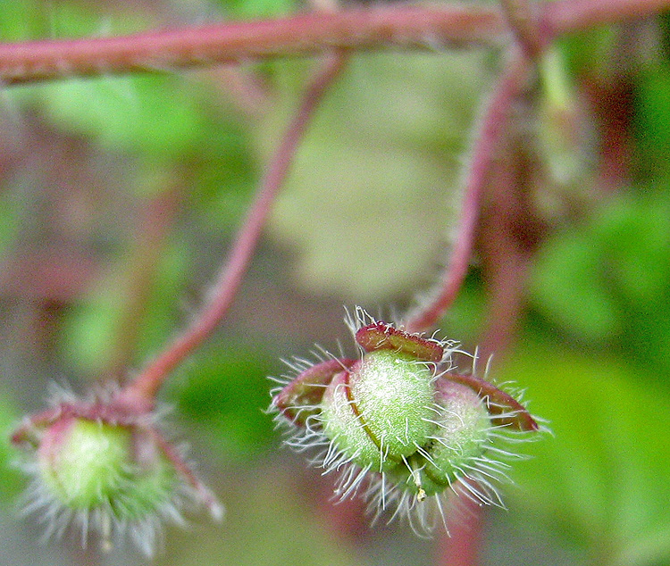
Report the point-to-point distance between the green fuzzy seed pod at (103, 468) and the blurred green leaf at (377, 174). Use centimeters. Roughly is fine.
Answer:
2 centimetres
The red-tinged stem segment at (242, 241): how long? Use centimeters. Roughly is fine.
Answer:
1 centimetre
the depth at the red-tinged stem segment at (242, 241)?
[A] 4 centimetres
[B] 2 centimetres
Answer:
[A]
